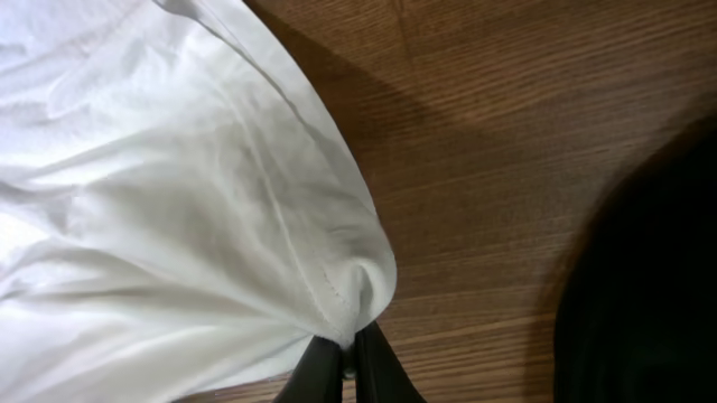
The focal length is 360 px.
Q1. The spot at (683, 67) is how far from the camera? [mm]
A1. Around 182 mm

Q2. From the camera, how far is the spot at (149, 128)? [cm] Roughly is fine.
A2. Around 18 cm

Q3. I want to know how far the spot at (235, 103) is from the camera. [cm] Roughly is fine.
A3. Around 17 cm

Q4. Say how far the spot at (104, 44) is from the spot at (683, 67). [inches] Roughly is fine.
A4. Around 12 in

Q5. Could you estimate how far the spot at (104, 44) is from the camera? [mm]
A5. Around 186 mm

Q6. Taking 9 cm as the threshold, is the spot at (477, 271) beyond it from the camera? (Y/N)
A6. Y

